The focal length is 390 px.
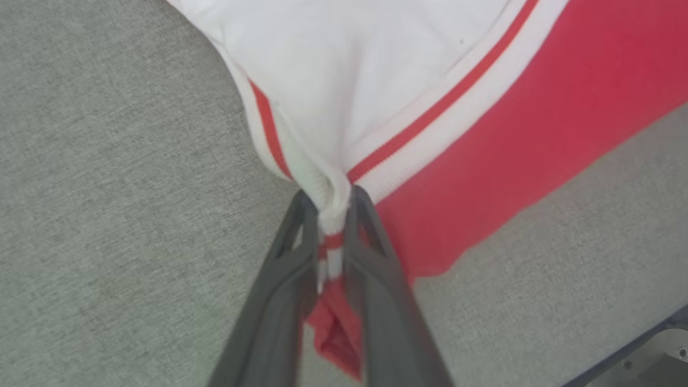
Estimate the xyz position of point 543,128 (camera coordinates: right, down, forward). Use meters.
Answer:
(0.084, -0.028, 0.159)

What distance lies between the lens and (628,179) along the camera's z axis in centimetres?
17.9

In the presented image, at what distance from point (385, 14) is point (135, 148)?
116 millimetres

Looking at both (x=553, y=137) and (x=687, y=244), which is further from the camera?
(x=687, y=244)

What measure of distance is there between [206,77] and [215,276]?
0.084m

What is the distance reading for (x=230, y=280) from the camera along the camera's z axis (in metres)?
0.164

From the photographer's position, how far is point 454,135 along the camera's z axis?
153 mm

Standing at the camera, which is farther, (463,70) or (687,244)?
(687,244)

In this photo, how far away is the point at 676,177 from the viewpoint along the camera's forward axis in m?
0.182

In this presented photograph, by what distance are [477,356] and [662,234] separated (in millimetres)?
109

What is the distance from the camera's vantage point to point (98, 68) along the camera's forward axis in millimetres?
160

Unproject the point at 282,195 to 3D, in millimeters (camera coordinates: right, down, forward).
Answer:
(-26, 1, 164)

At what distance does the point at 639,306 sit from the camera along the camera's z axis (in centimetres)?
18.3

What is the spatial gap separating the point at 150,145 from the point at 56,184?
42 mm

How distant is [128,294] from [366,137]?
0.117 metres

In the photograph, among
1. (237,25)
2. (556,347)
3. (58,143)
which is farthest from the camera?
(556,347)

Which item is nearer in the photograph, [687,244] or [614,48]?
[614,48]

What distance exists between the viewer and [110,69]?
0.525ft

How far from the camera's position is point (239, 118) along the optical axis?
0.162 metres

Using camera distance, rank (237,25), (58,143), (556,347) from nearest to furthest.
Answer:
(237,25)
(58,143)
(556,347)

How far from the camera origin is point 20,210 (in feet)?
0.516

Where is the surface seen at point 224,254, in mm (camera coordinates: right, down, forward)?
(-49, 25, 163)

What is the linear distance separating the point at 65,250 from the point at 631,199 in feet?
0.829
